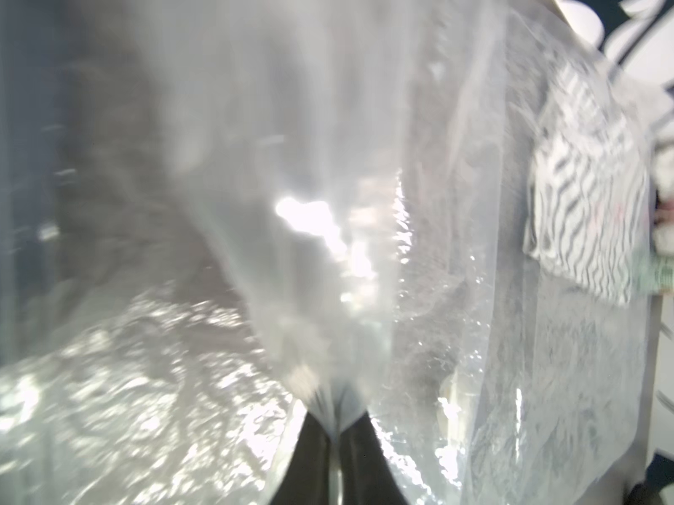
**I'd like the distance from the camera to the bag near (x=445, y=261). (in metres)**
0.214 m

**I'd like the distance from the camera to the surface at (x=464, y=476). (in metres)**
0.240 m

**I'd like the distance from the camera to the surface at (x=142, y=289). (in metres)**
0.117 m

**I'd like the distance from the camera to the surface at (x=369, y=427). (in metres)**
0.079 m

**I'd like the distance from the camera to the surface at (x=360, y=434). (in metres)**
0.075 m

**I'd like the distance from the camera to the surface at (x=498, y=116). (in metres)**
0.246 m

